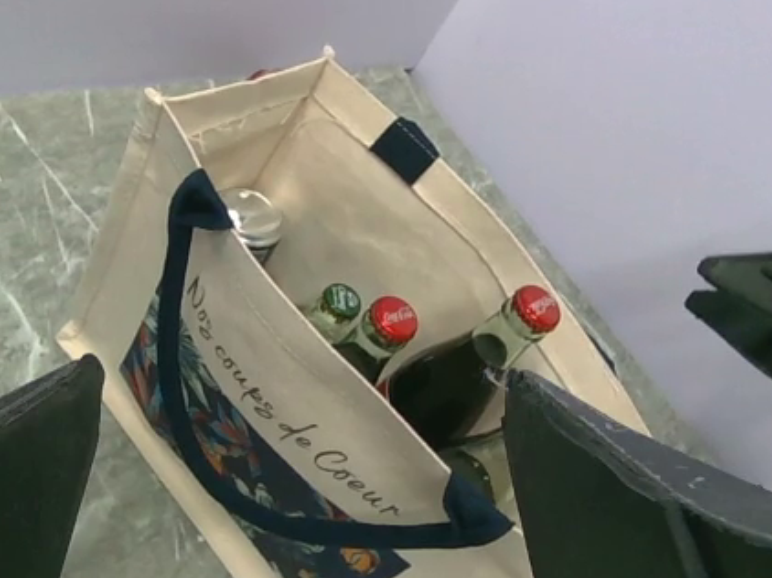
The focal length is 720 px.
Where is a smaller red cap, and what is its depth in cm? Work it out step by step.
Pixel: (536, 304)
Opposite edges: (518, 289), (554, 326)
Apparent size = sqrt((554 - 518)**2 + (326 - 289)**2) = 52 px
Actual size ~ 2.6 cm
Distance = focal length * actual size / apparent size = 720 * 2.6 / 52 = 36.0 cm
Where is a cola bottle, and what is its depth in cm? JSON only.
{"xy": [443, 390], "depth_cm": 41.9}
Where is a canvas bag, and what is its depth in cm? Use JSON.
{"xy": [381, 569], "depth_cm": 41.3}
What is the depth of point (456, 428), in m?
0.429
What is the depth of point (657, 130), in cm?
81.7
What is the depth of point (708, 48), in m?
0.756
